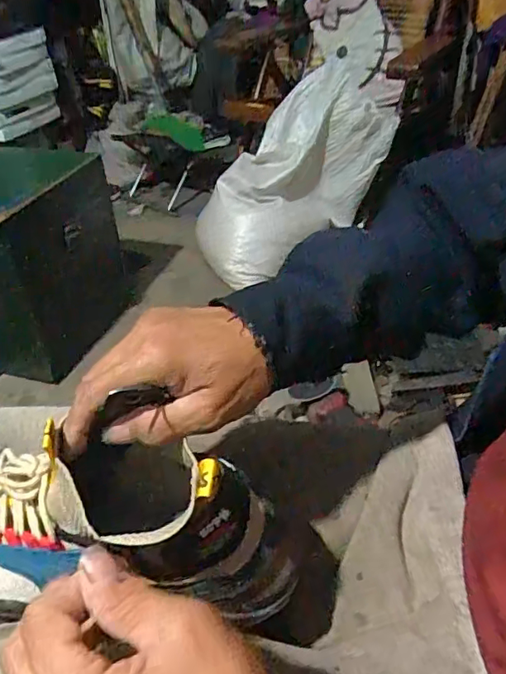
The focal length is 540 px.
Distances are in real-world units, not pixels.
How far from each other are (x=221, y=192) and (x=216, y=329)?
1116 millimetres

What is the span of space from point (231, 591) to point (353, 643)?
11.5cm

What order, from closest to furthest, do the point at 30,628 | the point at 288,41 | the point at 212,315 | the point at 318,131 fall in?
the point at 30,628 → the point at 212,315 → the point at 318,131 → the point at 288,41

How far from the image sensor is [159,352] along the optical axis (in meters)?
0.314

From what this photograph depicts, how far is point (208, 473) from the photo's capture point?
0.294 metres

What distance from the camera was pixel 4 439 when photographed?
464mm

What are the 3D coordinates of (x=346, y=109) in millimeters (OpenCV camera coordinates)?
(206, -505, 1201)

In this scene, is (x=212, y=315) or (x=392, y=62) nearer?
(x=212, y=315)

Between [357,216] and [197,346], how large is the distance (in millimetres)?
1124

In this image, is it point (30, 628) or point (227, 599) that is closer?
point (30, 628)

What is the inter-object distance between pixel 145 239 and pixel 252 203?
1.591 ft

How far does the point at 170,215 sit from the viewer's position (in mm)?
1790

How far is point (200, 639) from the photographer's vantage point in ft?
0.722

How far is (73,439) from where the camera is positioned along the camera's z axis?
31.7 centimetres

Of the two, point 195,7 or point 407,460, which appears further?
point 195,7

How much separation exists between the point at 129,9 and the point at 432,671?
1.729 metres

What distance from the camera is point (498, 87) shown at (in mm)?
1368

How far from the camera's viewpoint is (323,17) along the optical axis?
4.371ft

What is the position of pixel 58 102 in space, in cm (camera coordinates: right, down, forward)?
(-62.4, -75.3, 173.5)

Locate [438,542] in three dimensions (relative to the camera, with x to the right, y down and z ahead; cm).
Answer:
(12.9, 14.3, 37.7)

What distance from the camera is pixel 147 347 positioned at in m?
0.316

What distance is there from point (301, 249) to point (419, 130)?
17.32 inches

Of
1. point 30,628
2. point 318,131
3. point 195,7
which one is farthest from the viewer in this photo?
point 195,7
